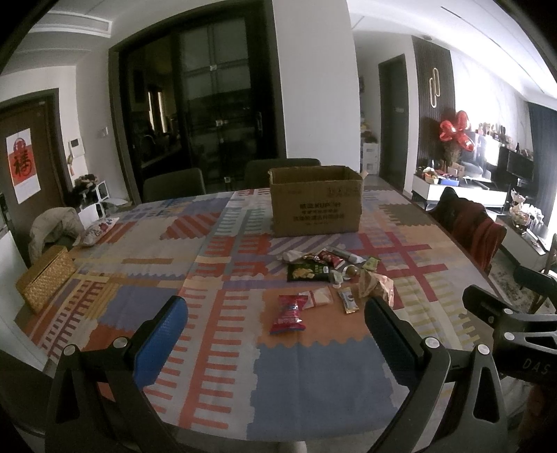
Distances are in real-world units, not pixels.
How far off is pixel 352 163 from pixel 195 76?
1.513 m

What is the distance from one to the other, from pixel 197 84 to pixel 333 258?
1.764 metres

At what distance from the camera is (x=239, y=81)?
1354mm

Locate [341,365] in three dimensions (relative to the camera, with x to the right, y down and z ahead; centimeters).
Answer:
(9.5, 18.7, 26.1)

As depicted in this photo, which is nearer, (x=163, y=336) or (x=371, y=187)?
(x=163, y=336)

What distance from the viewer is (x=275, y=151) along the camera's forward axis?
163.6 cm

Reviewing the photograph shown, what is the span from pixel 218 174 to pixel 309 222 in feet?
4.788

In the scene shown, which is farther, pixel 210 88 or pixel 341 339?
pixel 210 88

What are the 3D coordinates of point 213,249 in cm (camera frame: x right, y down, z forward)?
(-16.6, 3.2, 55.4)

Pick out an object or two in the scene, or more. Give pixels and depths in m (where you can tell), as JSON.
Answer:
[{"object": "patchwork cloth", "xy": [223, 366], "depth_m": 0.275}, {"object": "woven box", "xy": [45, 279]}, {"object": "open cardboard box", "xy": [315, 200], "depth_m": 0.514}, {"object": "red packet", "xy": [288, 314], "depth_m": 0.325}, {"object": "black-and-green chip bag", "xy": [307, 272], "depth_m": 0.431}, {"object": "crumpled pinkish bag", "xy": [378, 286], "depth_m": 0.345}]

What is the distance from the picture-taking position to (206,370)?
0.875ft

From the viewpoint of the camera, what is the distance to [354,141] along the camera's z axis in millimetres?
1501

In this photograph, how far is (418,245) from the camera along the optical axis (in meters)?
0.481

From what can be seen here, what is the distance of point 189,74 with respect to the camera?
129.1 centimetres

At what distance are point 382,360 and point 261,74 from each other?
1807 mm

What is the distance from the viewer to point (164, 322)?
0.270ft

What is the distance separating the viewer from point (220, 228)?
2.130 ft

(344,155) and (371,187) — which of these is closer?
(371,187)
